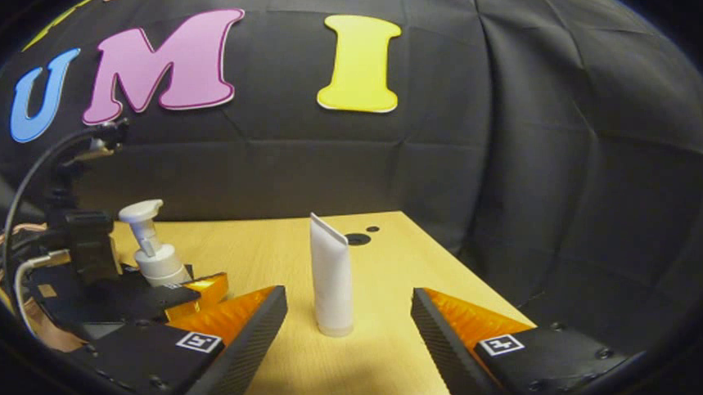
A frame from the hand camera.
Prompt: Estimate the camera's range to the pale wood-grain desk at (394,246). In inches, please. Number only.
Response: 16.7

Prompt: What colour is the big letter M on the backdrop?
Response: Pink

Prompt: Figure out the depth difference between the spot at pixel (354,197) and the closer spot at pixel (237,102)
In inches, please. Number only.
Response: 6.4

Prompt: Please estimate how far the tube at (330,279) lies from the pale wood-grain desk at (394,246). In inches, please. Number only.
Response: 10.0

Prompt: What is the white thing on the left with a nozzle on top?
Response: A pump dispenser bottle

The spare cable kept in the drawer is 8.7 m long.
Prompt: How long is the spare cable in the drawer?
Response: 8.7 m

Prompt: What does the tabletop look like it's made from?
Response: Light-coloured wood

